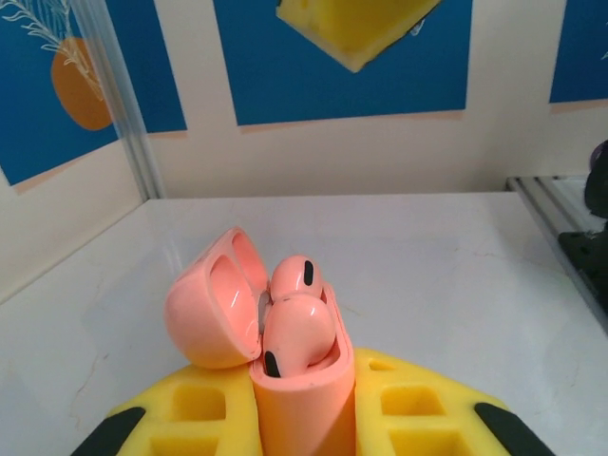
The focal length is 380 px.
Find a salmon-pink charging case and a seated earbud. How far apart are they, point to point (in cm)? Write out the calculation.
Salmon-pink charging case: pixel (218, 304), depth ≈ 6.7 cm
Seated earbud: pixel (298, 339), depth ≈ 7.2 cm
Gap across the image ≈ 1.6 cm
Depth gap = 7.2 - 6.7 = 0.5 cm
Distance = sqrt(gap across the image^2 + depth gap^2) = sqrt(1.6^2 + 0.5^2) = 1.7 cm
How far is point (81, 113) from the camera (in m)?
0.673
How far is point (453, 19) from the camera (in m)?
0.568
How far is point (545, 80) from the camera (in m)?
0.578
